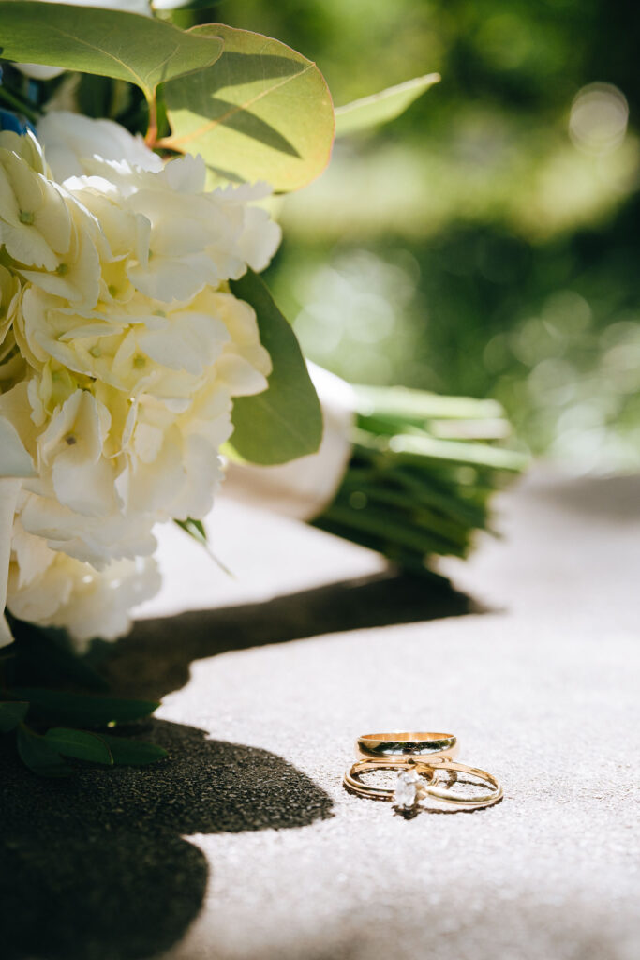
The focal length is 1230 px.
**Question:** From where the camera stands, is the white ribbon wrap on bouquet or the surface at column 107, row 50 closer?
**Answer:** surface at column 107, row 50

**Question:** Between the white ribbon wrap on bouquet seen at column 303, row 472 and the bundle of green stems seen at column 421, row 475, how far is it? Measure in cm. Roughly is fine. Number only.
**Answer:** 5

**Question:** Work out how far the bundle of green stems is from the camera's viewpoint. Measure in cm. Roughly is fine. Number only.
**Answer:** 39

**Question:** Okay, the surface at column 19, row 85 versus the surface at column 349, row 527: which one's closer to the camera?
**Answer:** surface at column 19, row 85

